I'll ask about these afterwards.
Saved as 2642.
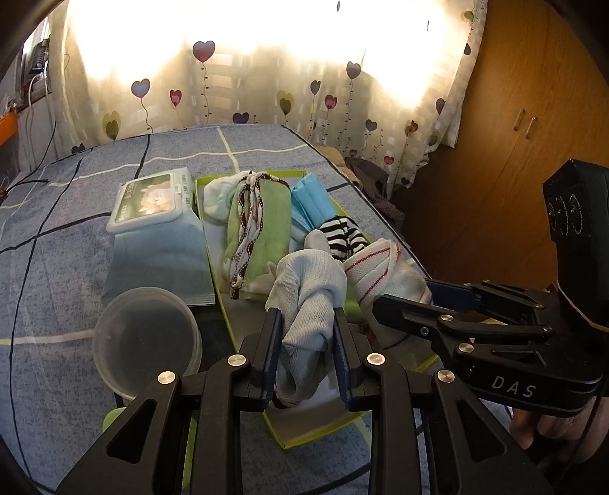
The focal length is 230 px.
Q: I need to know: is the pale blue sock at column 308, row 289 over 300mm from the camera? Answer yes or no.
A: no
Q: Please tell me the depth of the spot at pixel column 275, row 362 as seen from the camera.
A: 87mm
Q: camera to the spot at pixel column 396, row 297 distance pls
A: 128mm
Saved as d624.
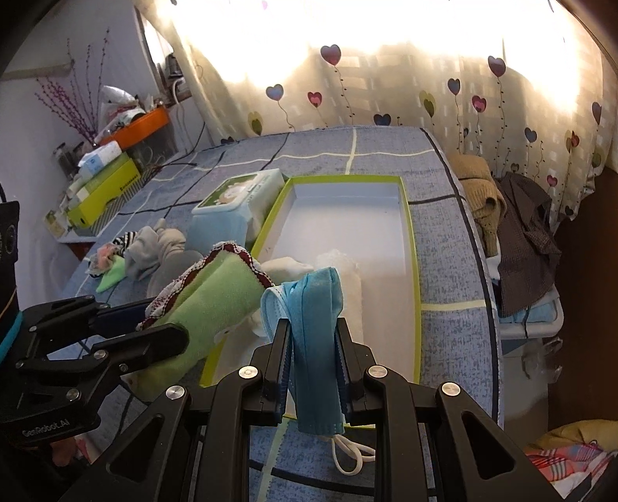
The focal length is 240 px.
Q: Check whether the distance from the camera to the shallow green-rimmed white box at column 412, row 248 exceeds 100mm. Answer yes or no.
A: yes
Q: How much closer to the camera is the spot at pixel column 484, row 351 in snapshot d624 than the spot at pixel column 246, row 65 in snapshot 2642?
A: 284mm
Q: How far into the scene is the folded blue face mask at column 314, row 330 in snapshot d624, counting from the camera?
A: 103mm
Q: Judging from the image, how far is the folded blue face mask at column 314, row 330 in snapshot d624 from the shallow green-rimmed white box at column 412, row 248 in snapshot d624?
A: 140mm
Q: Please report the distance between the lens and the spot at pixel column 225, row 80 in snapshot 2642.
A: 448mm
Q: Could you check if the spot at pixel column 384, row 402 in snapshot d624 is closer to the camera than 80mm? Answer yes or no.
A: yes
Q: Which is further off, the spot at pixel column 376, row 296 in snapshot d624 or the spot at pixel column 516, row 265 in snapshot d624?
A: the spot at pixel column 516, row 265 in snapshot d624
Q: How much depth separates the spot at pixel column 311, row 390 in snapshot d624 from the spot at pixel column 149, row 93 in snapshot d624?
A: 517mm
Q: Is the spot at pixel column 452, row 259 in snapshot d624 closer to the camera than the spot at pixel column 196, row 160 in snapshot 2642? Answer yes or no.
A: yes
